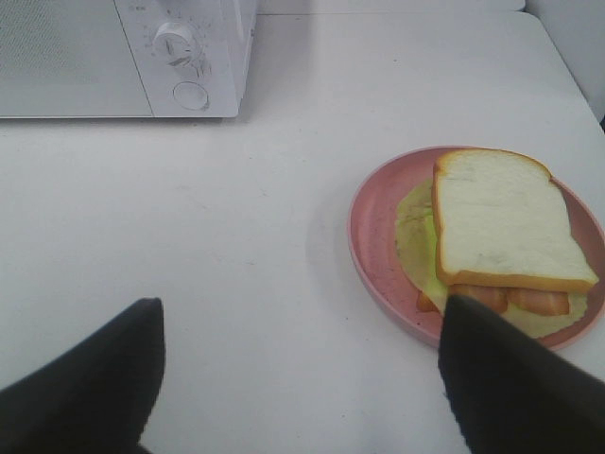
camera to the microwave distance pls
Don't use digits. Forty-six centimetres
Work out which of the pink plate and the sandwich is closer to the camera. The sandwich
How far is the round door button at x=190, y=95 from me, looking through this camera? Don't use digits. Forty-nine centimetres
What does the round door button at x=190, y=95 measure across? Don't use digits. Four centimetres
